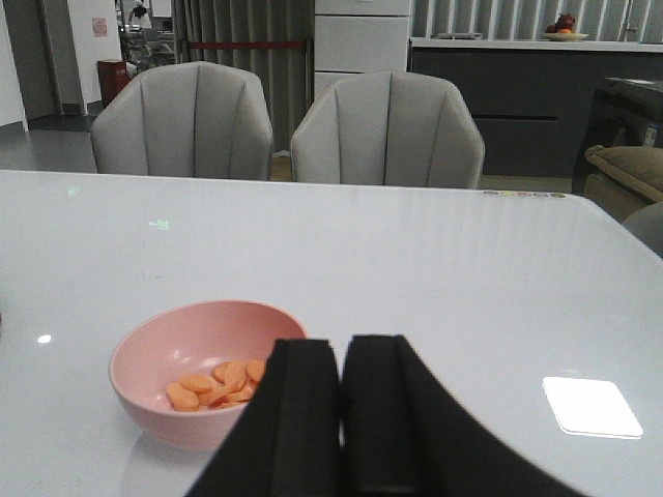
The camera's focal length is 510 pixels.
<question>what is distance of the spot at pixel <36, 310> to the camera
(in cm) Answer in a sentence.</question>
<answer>The spot at pixel <36, 310> lies at roughly 51.2 centimetres from the camera.</answer>
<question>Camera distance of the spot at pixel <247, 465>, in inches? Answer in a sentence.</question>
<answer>The spot at pixel <247, 465> sits 3.1 inches from the camera.</answer>
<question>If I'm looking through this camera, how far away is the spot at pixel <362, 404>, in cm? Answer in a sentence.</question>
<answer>The distance between the lens and the spot at pixel <362, 404> is 9.6 centimetres.</answer>
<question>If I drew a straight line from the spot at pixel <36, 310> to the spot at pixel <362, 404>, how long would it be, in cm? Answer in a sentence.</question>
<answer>The segment joining the spot at pixel <36, 310> and the spot at pixel <362, 404> has a length of 51.2 centimetres.</answer>
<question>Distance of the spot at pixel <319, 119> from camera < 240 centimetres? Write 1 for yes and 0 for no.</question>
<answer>1</answer>
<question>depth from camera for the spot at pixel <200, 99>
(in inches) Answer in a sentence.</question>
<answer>Relative to the camera, the spot at pixel <200, 99> sits at a depth of 55.7 inches.</answer>
